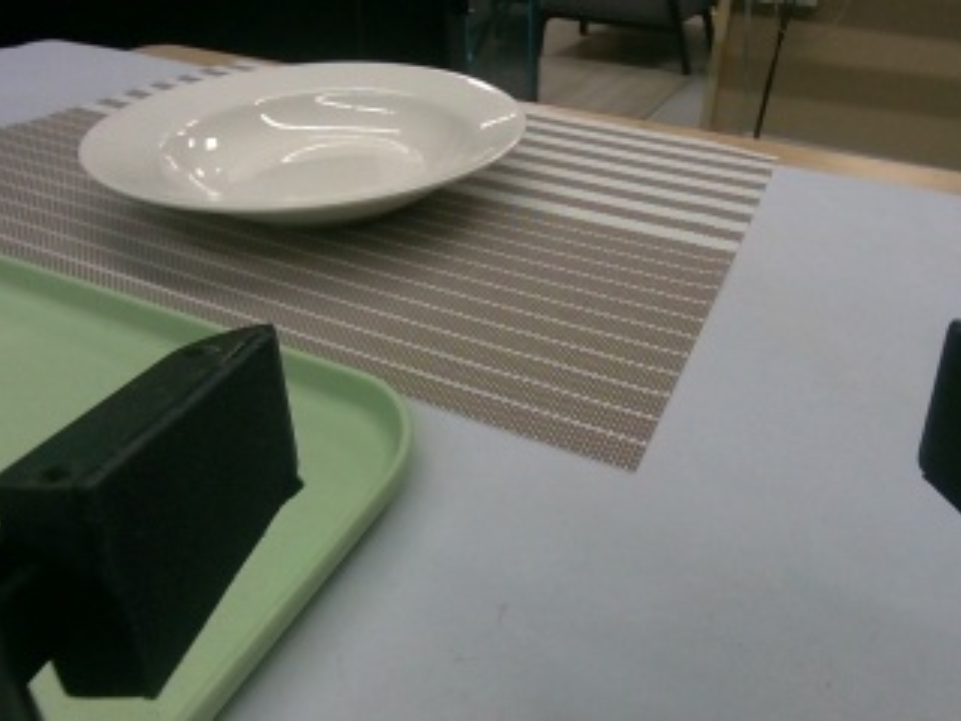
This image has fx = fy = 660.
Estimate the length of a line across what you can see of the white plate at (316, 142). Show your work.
True span ≈ 19.9 cm
Opposite edges: (82, 144), (512, 144)
Span in pixels = 512 - 82 = 430 px
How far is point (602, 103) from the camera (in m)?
2.758
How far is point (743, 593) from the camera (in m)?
0.168
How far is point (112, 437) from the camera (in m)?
0.062
